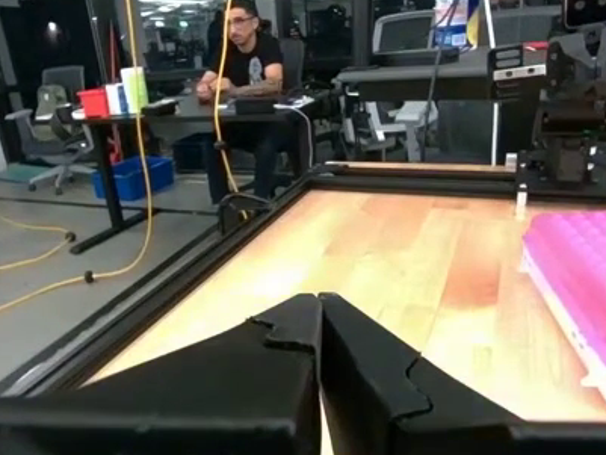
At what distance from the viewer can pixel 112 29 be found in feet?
12.498

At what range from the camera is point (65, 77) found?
389.9 cm

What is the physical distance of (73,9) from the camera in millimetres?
3878

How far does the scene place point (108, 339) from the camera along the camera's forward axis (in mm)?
405

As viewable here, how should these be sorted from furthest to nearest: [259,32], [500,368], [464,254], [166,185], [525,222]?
1. [166,185]
2. [259,32]
3. [525,222]
4. [464,254]
5. [500,368]

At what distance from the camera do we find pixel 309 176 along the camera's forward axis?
2.714ft

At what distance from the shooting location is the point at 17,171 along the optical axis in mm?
4194

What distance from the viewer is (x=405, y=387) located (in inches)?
2.58

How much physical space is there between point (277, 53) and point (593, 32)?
2.290 meters

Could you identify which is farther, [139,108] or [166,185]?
[166,185]

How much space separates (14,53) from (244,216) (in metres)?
4.562

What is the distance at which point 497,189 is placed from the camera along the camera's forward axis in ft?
2.345

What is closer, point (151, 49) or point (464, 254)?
point (464, 254)

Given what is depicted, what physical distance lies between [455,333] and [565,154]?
37.9 cm

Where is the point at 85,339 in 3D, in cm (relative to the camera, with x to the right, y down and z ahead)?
(-18.7, 9.6, 40.3)

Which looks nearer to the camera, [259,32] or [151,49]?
[259,32]

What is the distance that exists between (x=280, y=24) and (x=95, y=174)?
5.934ft

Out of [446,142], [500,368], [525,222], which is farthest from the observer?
[446,142]

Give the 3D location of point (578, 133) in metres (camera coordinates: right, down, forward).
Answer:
(0.347, -0.119, 0.655)

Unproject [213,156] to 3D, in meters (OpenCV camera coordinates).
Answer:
(-0.423, -0.333, 2.272)

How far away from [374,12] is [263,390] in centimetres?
117.9

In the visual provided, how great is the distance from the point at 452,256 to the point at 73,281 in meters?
2.293

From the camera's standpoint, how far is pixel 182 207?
3.362m
